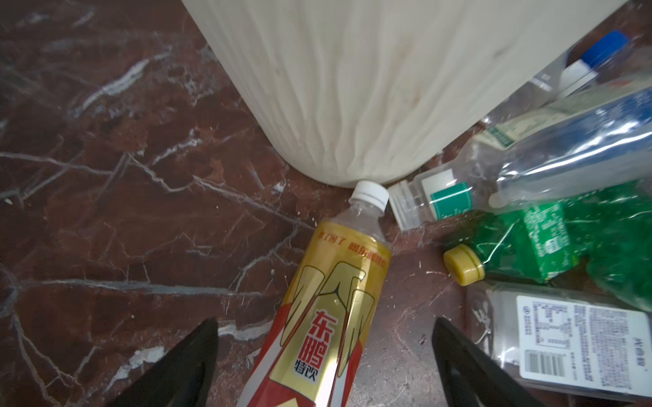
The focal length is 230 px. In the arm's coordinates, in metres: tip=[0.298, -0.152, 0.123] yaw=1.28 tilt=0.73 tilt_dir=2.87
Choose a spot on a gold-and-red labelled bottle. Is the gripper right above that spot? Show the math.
Gold-and-red labelled bottle: pixel (339, 299)
Going straight down, the gripper lands at: (323, 309)
Offset right in the picture ≈ 0.011 m
Offset up in the picture ≈ 0.005 m
Picture right, in the arm's axes = (cos(yaw), sin(yaw)) = (cos(1.28), sin(1.28)) = (0.287, 0.958)
Picture up, in the arm's axes = (-sin(yaw), cos(yaw)) = (-0.958, 0.287)
Move = offset right × picture right + offset up × picture up = 0.011 × (0.287, 0.958) + 0.005 × (-0.958, 0.287) = (-0.002, 0.012) m
Goal = tip + move = (0.298, -0.152) + (-0.002, 0.012) = (0.296, -0.140) m
Distance to move = √((-0.002)² + 0.012²) = 0.012 m
Lined up (within 0.02 m)? 0.012 < 0.02, so yes
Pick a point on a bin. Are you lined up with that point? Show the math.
Bin: pixel (353, 88)
Going straight down, the gripper lands at: (323, 309)
Offset right in the picture ≈ 0.012 m
Offset up in the picture ≈ 0.088 m
Picture right, in the arm's axes = (cos(yaw), sin(yaw)) = (cos(1.28), sin(1.28)) = (0.287, 0.958)
Picture up, in the arm's axes = (-sin(yaw), cos(yaw)) = (-0.958, 0.287)
Move = offset right × picture right + offset up × picture up = 0.012 × (0.287, 0.958) + 0.088 × (-0.958, 0.287) = (-0.081, 0.037) m
Goal = tip + move = (0.298, -0.152) + (-0.081, 0.037) = (0.217, -0.115) m
Distance to move = √((-0.081)² + 0.037²) = 0.089 m
Lined up (within 0.02 m)? 0.089 ≥ 0.02, so no
